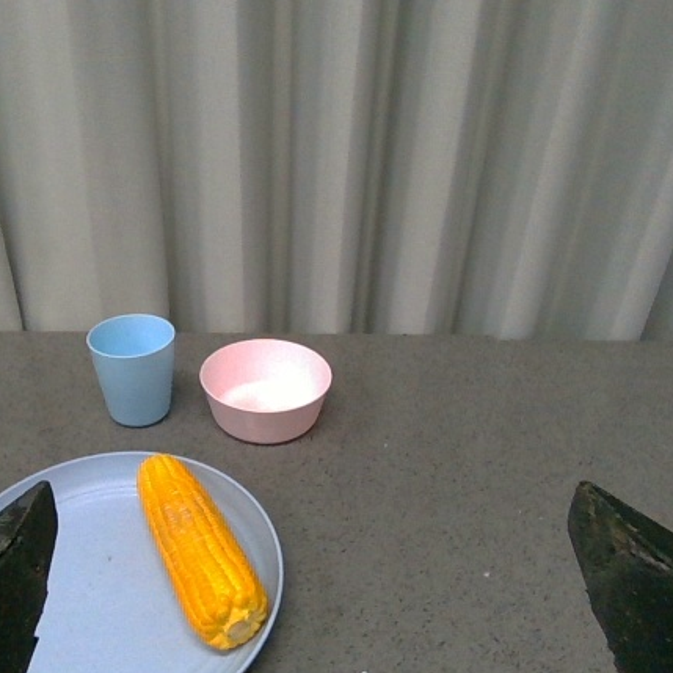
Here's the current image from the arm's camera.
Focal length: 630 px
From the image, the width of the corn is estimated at forty-seven millimetres.
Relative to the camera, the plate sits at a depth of four hundred eight millimetres.
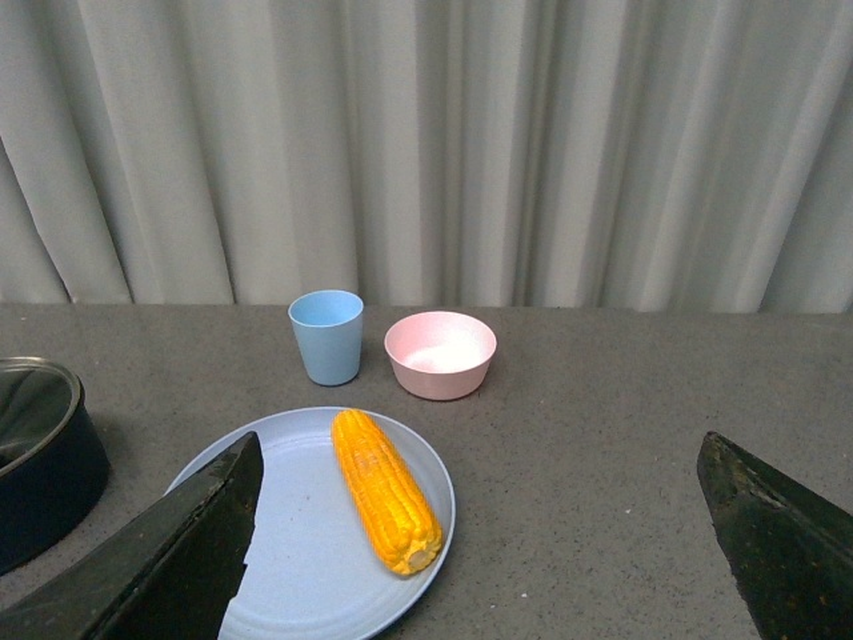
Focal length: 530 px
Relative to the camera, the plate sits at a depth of four hundred six millimetres.
